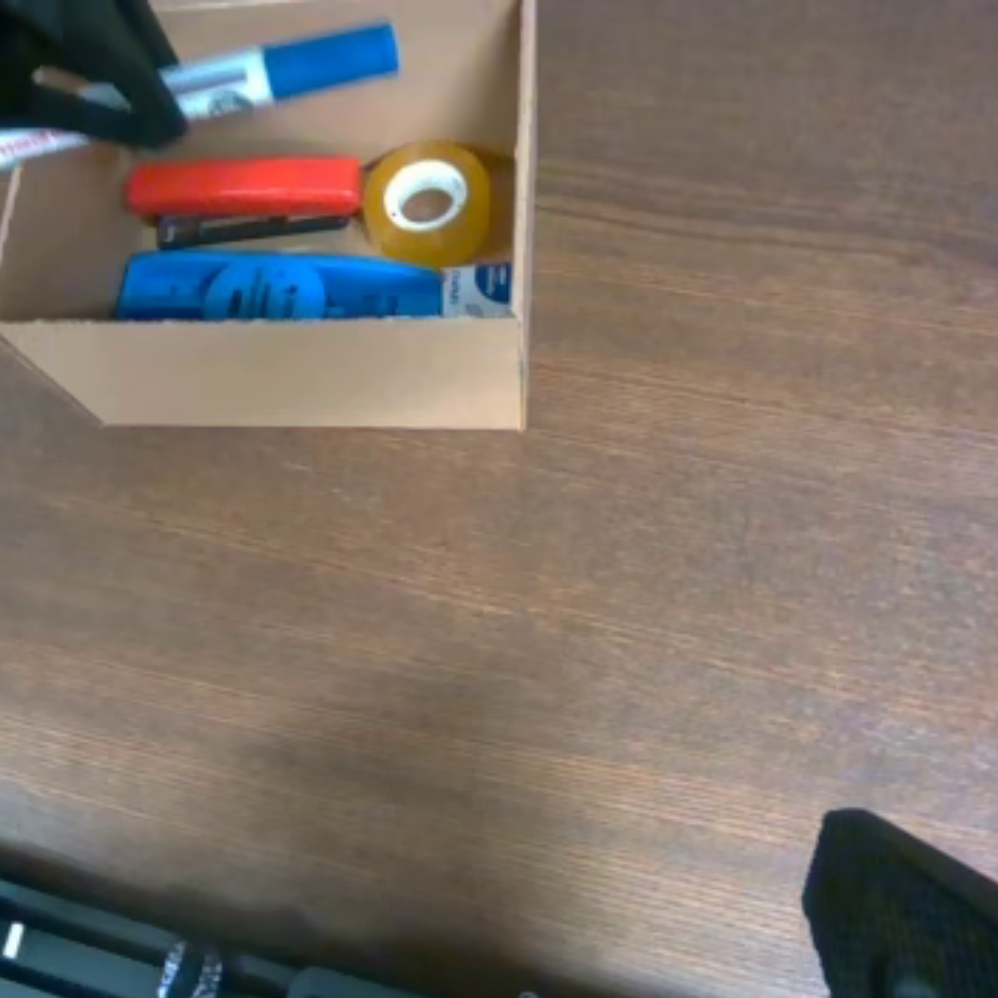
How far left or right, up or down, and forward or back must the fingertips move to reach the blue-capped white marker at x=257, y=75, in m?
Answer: 0.037 m left, 0.075 m up, 0.236 m forward
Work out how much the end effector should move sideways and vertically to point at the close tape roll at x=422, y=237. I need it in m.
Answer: 0.019 m right, 0.012 m up
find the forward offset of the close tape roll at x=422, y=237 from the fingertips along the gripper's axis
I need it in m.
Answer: 0.344 m
